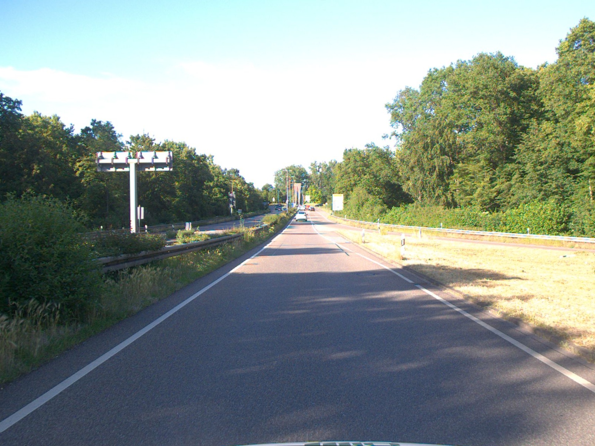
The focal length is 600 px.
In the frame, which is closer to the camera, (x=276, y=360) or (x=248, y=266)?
(x=276, y=360)

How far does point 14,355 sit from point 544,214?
163 feet

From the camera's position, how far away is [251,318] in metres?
9.52

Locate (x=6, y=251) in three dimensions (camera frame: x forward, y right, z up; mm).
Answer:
(7797, -3700, -350)

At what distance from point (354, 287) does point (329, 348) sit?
680cm

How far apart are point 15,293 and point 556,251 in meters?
36.1

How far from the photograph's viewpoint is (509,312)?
32.1 feet

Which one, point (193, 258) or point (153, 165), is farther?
point (153, 165)

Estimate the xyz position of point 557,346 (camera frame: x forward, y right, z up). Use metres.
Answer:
(7.51, 3.30, -1.49)

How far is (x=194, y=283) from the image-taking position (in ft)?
48.0

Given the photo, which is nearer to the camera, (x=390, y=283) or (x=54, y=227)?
(x=54, y=227)

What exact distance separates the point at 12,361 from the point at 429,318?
598cm

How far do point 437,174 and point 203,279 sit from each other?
60.5 meters

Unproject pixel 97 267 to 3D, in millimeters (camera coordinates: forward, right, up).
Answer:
(9400, -3087, -648)

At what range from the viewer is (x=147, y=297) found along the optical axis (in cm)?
1144

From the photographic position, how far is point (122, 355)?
695cm

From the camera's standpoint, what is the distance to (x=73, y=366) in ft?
21.3

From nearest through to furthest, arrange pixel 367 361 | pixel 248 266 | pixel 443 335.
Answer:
pixel 367 361
pixel 443 335
pixel 248 266

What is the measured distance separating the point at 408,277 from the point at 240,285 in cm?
503

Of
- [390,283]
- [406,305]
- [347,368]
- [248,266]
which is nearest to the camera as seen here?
[347,368]

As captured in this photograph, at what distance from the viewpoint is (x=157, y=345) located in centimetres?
750

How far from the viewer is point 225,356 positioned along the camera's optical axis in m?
6.86

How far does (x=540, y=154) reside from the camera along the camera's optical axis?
6871 cm
